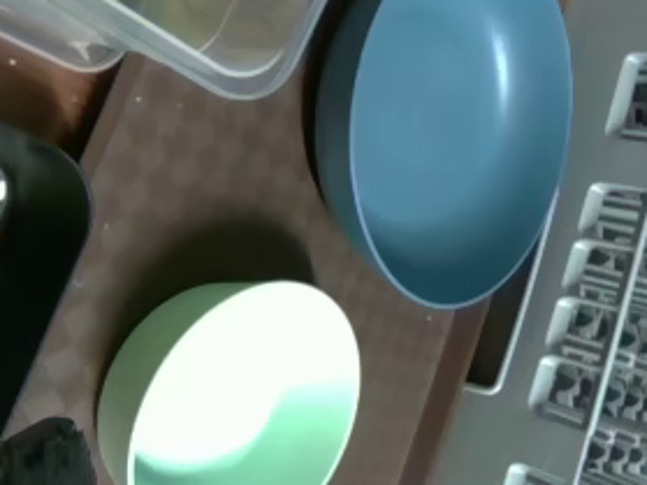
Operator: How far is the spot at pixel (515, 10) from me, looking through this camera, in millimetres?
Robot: From the viewpoint of this photo, the spot at pixel (515, 10) is 429 millimetres away.
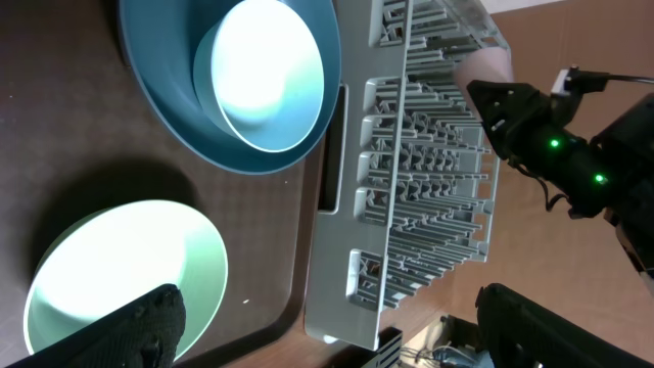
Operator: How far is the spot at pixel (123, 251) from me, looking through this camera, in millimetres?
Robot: From the viewpoint of this photo, the spot at pixel (123, 251) is 235 millimetres away.
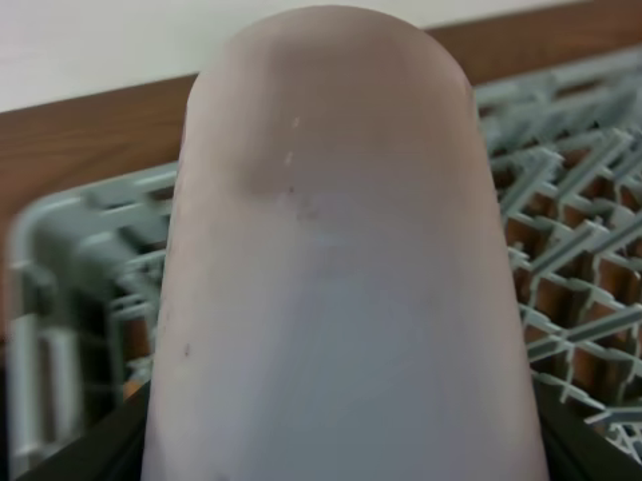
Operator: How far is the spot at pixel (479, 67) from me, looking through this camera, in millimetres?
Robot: From the viewpoint of this photo, the spot at pixel (479, 67) is 416 millimetres away.
